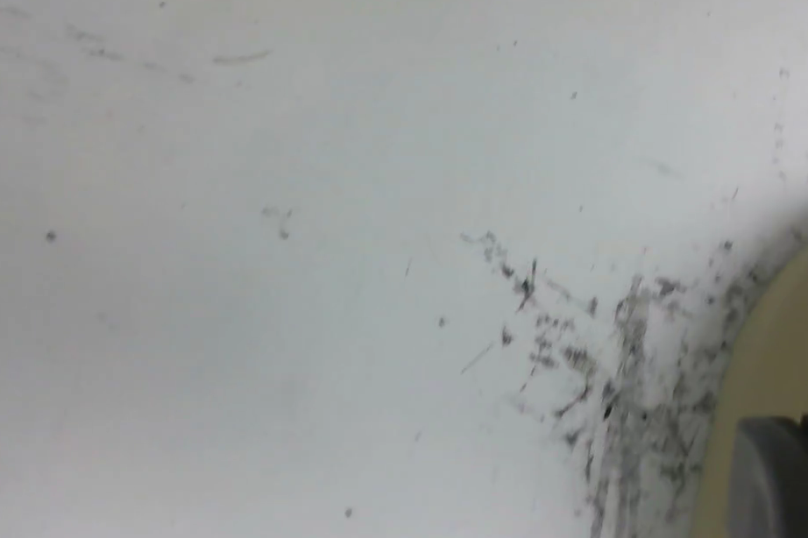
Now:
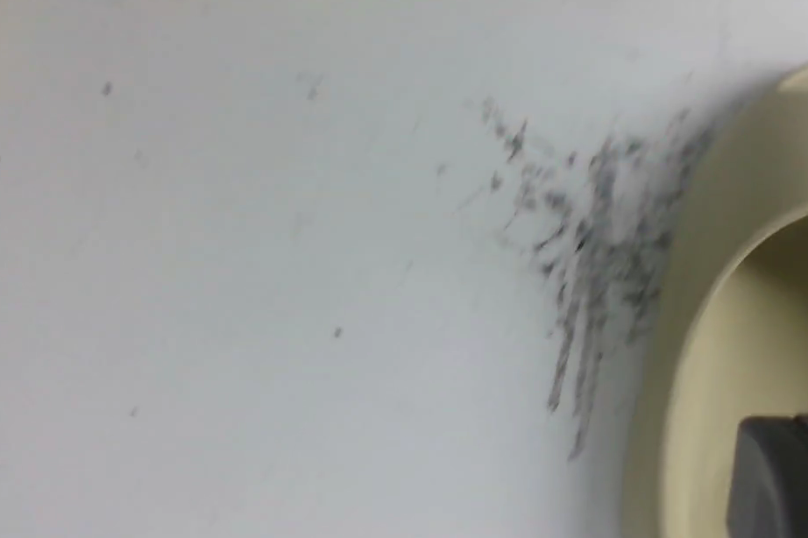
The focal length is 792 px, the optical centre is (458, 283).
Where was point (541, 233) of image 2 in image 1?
[562, 396]
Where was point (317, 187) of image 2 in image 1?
[305, 351]
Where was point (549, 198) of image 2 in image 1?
[570, 354]
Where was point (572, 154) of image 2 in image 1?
[594, 300]
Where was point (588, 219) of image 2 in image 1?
[616, 378]
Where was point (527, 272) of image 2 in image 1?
[548, 442]
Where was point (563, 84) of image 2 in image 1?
[582, 203]
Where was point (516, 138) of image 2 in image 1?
[526, 282]
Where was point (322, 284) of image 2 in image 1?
[323, 468]
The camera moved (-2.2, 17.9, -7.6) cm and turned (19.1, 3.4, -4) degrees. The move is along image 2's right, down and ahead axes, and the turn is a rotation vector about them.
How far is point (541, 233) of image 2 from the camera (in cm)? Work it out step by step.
Match in image 1: (562, 396)
Lens distortion: small
Corrected for the turn = (562, 396) rotated by (-19.1, -3.4, 4) degrees = (504, 695)
Disparity in y = 695 - 233 = 462 px
Pixels from centre = 695 - 283 = 412 px
Depth = (focal length * move down - pixels from centre * move ahead) / disparity = (792 * 17.9 - 412 * (-7.6)) / 462 = (14176.8 - (-3131.2)) / 462 = 17308 / 462 = 37.5 cm
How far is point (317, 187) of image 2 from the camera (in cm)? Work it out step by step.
Match in image 1: (305, 351)
Lens distortion: small
Corrected for the turn = (305, 351) rotated by (-19.1, -3.4, 4) degrees = (225, 624)
Disparity in y = 624 - 187 = 437 px
Pixels from centre = 624 - 283 = 341 px
Depth = (focal length * move down - pixels from centre * move ahead) / disparity = (792 * 17.9 - 341 * (-7.6)) / 437 = (14176.8 - (-2591.6)) / 437 = 16768.4 / 437 = 38.4 cm
